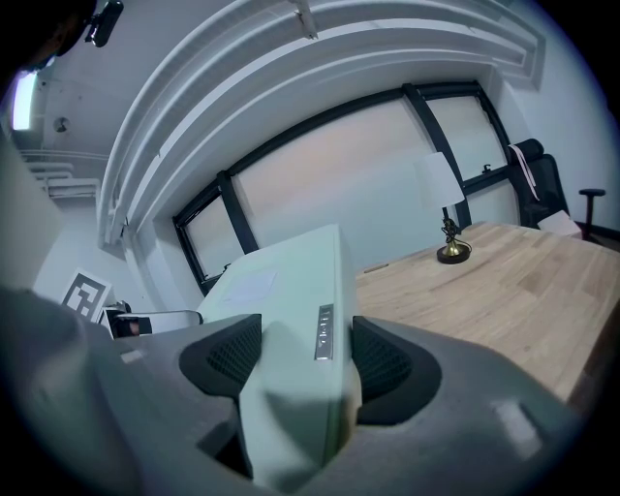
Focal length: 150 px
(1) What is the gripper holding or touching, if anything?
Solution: It is holding a pale green, box-like object between its black-padded fingers.
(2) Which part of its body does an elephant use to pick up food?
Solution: Its trunk
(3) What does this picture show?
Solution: A wide-angle view of a room shows a gripper around a pale green box-like object, with a wooden table, a lamp, a dark chair and black-framed windows beyond.
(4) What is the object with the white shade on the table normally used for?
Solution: Giving light
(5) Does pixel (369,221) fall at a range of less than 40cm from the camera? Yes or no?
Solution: No
